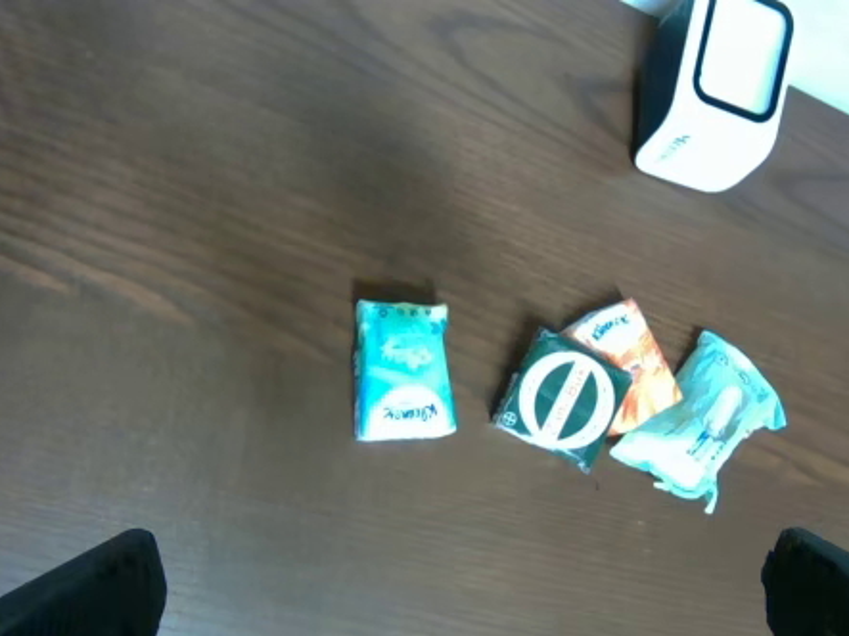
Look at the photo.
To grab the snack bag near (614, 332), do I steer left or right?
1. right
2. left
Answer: 1. right
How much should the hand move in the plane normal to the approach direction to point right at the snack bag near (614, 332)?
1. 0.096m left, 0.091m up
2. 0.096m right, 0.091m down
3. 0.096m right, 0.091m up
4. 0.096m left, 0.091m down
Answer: 2. 0.096m right, 0.091m down
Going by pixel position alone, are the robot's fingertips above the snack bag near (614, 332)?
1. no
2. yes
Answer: 1. no
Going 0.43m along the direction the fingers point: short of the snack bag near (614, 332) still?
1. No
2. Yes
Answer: 1. No
